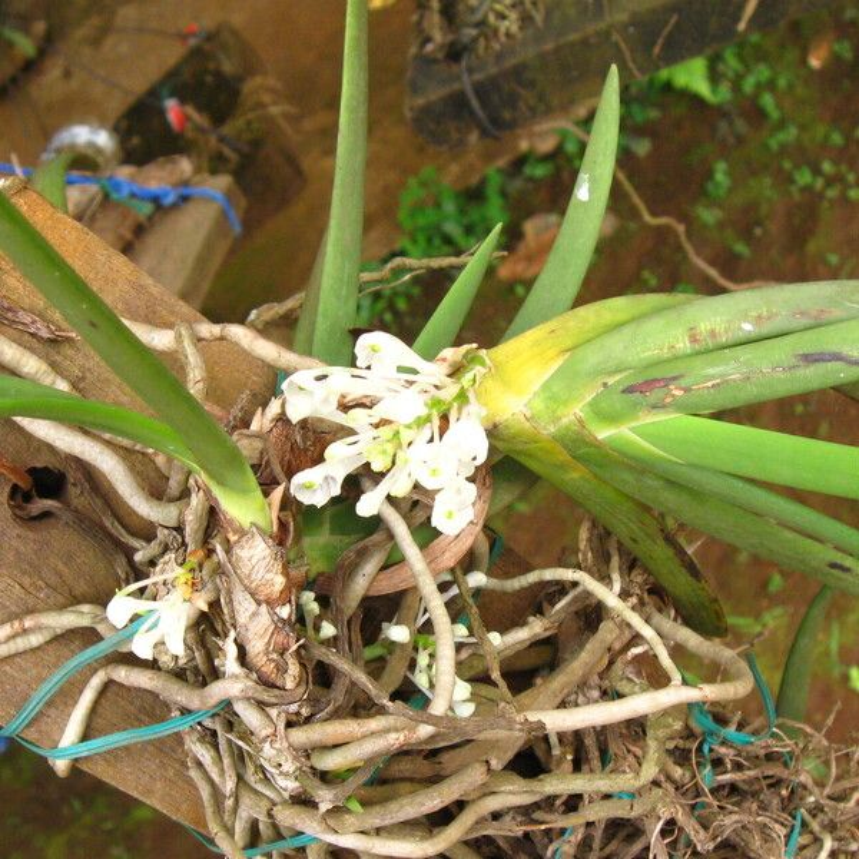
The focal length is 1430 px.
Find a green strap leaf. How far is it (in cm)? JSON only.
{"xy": [579, 218], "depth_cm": 44.9}
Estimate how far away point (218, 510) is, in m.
0.397
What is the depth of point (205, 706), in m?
0.398
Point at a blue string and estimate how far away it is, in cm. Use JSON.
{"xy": [730, 733], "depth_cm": 45.7}
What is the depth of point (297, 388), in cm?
39.8
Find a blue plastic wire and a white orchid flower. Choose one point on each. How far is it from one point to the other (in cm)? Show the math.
Blue plastic wire: pixel (123, 736), depth ≈ 40.9 cm
White orchid flower: pixel (395, 427), depth ≈ 39.5 cm
Difference across the image ≈ 11.8 cm
Depth difference = 40.9 − 39.5 = 1.4 cm
Straight-line distance = √(difference across the image² + depth difference²) = √(11.8² + 1.4²) = 11.9 cm
